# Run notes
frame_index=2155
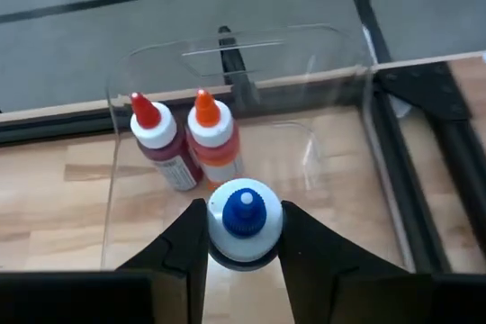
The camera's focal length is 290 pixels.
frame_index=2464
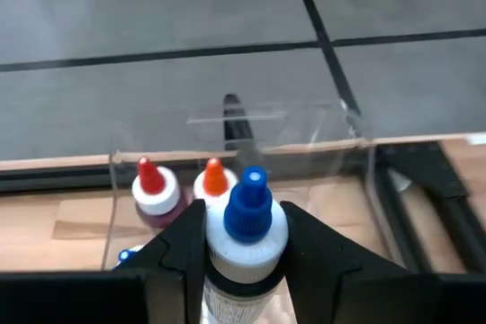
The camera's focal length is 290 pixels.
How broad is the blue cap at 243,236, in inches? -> 0.5 in
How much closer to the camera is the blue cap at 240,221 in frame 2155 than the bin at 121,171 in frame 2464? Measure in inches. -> 8.1 in
